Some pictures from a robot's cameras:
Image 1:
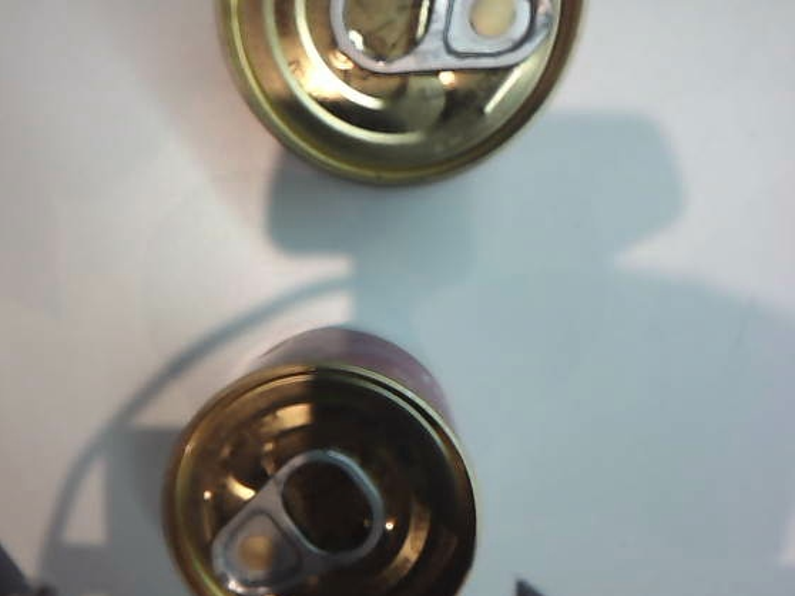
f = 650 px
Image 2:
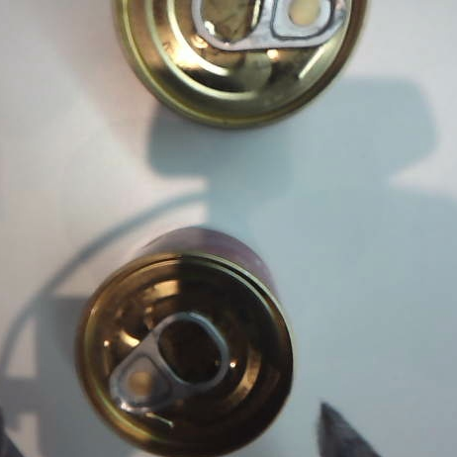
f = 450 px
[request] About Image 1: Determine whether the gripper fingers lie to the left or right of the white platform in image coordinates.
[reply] right
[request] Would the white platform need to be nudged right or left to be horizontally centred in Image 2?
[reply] right
